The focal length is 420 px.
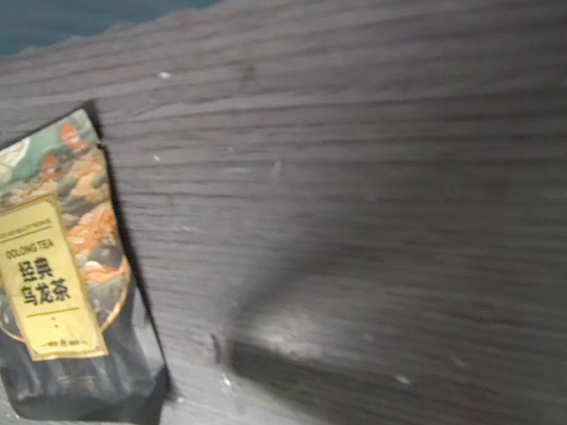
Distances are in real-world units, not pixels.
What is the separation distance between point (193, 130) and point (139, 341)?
0.060 m

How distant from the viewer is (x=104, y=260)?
0.371 ft

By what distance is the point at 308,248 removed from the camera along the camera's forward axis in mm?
94

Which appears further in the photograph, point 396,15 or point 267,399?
point 267,399

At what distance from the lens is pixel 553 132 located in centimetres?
7.5

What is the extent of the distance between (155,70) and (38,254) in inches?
2.62

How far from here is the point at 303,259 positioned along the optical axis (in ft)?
0.312

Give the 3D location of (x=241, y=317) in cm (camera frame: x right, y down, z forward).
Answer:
(-1.1, 2.5, 10.4)

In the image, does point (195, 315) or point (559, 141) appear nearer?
point (559, 141)

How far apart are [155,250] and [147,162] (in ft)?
0.074

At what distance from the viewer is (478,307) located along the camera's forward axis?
8.4 cm

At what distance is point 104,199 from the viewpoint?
109 millimetres

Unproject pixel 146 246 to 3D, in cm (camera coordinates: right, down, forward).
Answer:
(-3.8, 0.9, 11.1)

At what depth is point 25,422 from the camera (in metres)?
0.149

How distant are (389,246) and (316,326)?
25 millimetres

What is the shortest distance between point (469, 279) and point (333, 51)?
0.158ft

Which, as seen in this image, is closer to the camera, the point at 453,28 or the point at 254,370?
the point at 453,28

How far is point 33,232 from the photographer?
0.389 feet

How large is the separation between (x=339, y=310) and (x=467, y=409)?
0.030m

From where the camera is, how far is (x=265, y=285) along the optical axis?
0.100 m

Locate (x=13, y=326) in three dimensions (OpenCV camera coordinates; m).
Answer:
(-0.093, 0.037, 0.131)
